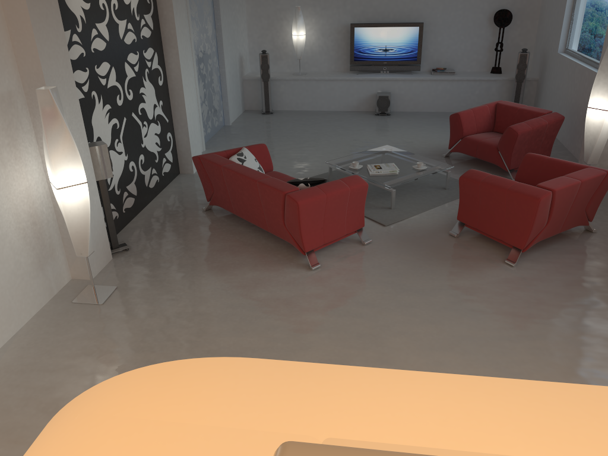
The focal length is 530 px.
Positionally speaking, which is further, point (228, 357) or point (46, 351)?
point (46, 351)

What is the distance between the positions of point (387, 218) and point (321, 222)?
118 centimetres

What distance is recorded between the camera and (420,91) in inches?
392

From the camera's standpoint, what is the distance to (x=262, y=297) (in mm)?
4486

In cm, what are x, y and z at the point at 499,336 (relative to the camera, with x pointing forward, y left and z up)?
(393, -146, -81)

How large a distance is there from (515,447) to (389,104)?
30.7ft

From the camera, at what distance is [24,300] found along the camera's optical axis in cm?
420

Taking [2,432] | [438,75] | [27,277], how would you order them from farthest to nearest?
1. [438,75]
2. [27,277]
3. [2,432]

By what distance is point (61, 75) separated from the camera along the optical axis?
4238mm

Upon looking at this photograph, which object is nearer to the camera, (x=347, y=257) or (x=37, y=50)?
(x=37, y=50)

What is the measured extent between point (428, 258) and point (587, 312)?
1408 mm

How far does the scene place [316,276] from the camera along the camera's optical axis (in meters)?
4.78

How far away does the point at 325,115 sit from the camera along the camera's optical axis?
1004 centimetres

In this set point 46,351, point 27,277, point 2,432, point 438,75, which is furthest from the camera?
point 438,75

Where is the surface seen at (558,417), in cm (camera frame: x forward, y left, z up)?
(98, -47, -35)

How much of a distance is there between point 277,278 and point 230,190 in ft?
3.95

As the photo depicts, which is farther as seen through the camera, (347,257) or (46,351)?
(347,257)

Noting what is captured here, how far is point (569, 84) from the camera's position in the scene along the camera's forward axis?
7.88 metres

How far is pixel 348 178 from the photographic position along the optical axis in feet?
16.6

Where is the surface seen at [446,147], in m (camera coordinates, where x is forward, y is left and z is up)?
(8.07, -2.18, 1.23)

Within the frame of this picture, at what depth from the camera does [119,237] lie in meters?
5.58

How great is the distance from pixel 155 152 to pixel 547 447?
6186mm

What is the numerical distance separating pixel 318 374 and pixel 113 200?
492 centimetres
